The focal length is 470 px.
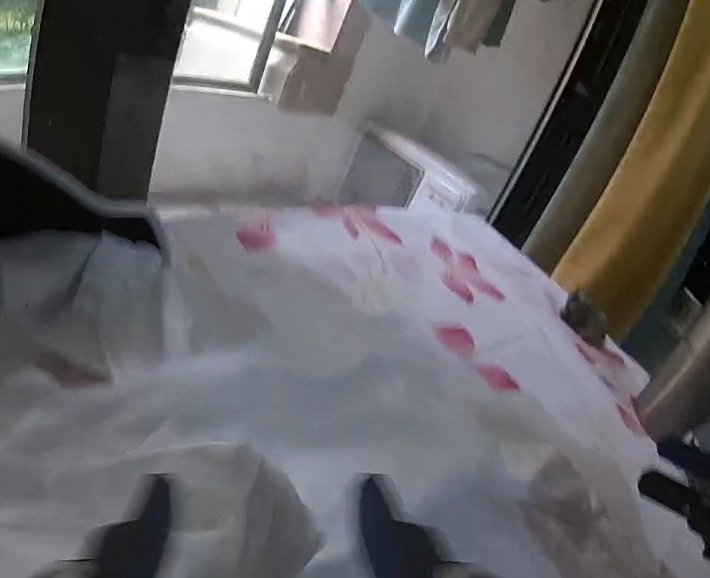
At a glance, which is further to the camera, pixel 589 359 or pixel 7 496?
pixel 589 359

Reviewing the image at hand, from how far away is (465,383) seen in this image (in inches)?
12.84

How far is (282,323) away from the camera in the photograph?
29.4cm

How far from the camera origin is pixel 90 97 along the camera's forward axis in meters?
0.305

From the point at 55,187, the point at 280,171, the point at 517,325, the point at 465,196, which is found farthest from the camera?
the point at 280,171

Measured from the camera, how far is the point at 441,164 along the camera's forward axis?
195.4 centimetres

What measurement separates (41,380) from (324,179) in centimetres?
225.2

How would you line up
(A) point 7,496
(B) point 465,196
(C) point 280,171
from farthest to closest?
1. (C) point 280,171
2. (B) point 465,196
3. (A) point 7,496

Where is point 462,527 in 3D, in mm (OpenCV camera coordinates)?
(64, 124, 224)

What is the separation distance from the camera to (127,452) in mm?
179

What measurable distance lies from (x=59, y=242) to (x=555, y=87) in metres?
0.835

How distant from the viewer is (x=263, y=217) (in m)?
0.419

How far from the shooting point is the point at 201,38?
167.5 cm

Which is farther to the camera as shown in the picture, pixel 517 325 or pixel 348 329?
pixel 517 325

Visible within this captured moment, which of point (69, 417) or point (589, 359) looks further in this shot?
point (589, 359)

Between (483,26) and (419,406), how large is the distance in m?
1.243

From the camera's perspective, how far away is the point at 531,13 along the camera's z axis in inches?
59.38

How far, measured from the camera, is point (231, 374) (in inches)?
9.37

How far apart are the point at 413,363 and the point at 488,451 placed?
0.079 m

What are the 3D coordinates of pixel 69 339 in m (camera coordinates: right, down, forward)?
(-0.147, 0.023, 0.207)

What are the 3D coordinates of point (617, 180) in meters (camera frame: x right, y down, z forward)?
(0.410, -0.178, 0.625)

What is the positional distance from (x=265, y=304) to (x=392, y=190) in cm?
188.1

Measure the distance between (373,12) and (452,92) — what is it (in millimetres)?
823
